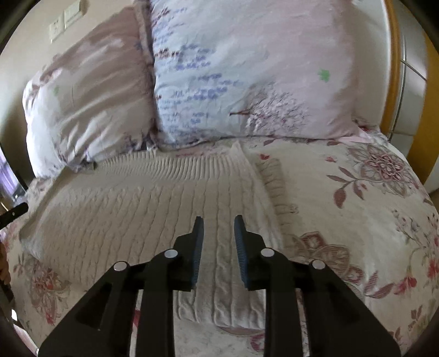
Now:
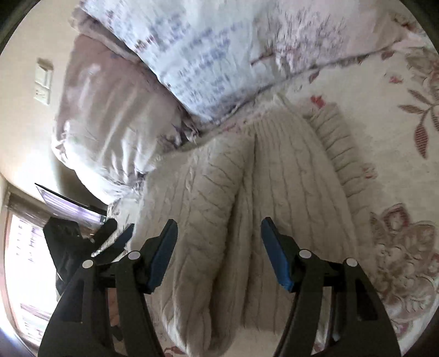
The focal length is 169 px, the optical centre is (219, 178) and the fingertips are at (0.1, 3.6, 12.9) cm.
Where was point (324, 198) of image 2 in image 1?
[259, 211]
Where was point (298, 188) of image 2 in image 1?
[238, 202]
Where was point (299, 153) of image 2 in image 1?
[244, 181]
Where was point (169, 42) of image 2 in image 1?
[186, 65]
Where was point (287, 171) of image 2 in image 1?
[232, 190]
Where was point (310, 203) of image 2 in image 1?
[246, 213]
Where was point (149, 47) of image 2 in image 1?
[169, 59]
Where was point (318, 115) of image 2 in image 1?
[264, 163]
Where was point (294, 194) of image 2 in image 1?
[235, 205]
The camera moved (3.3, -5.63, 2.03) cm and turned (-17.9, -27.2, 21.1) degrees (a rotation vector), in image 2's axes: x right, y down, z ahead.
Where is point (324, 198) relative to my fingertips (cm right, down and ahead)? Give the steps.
Match in image 1: (259, 211)
Lens distortion: noticeable, but triangulation still works here
Corrected for the turn = (259, 211) rotated by (17.9, 27.2, -21.1) degrees = (364, 120)
Shift in y = 120 - 198 = -78 px
Pixels from centre = 120 - 178 = -58 px
Depth = (focal length * move down - pixels from centre * move ahead) / shift = (169 * (-5.63) - (-58) * 2.03) / (-78) = (-951.47 - (-117.74)) / (-78) = -833.73 / (-78) = 10.7 cm
Right of the camera ≈ 7.8 cm
Down from the camera ≈ 1.4 cm
Offset = (right, down, depth) - fingertips = (7.8, 1.4, 10.7) - (0.1, 3.6, 12.9) = (7.7, -2.2, -2.2) cm
Between the fingers? no
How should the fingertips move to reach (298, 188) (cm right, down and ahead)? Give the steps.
Match in image 1: (238, 202)
Lens distortion: small
Corrected for the turn = (238, 202) rotated by (17.9, 27.2, -21.1) degrees = (330, 121)
Shift in y = 121 - 188 = -67 px
Pixels from centre = 121 - 178 = -57 px
Depth = (focal length * move down - pixels from centre * move ahead) / shift = (169 * (-5.63) - (-57) * 2.03) / (-67) = (-951.47 - (-115.71)) / (-67) = -835.76 / (-67) = 12.5 cm
Right of the camera ≈ 6.3 cm
Down from the camera ≈ 0.8 cm
Offset = (right, down, depth) - fingertips = (6.3, 0.8, 12.5) - (0.1, 3.6, 12.9) = (6.2, -2.8, -0.4) cm
Between the fingers? no
